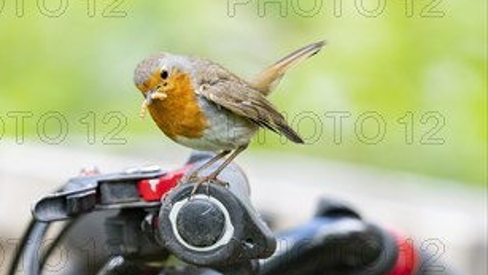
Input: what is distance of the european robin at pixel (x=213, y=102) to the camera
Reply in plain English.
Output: The camera is separated from the european robin at pixel (x=213, y=102) by 1.55 m.
